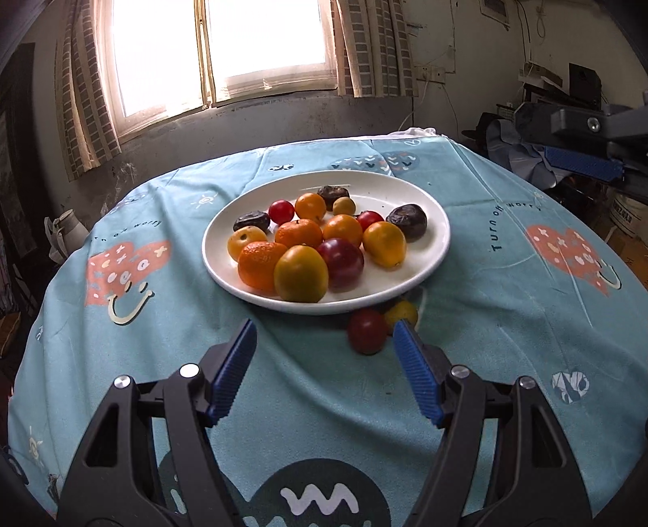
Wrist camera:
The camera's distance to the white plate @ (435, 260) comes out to 18 cm.
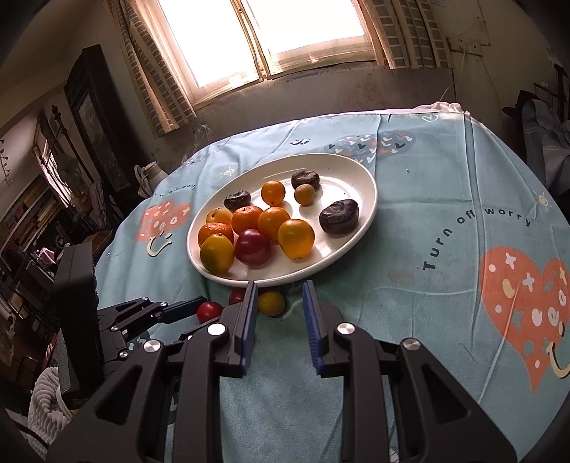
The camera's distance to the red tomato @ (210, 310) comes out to 20 cm.
